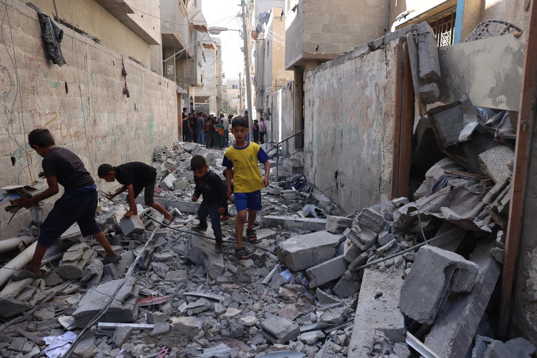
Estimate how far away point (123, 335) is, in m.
3.205
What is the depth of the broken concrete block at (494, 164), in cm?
318.0
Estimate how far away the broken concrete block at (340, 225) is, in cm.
477.0
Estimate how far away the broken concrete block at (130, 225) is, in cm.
528.9
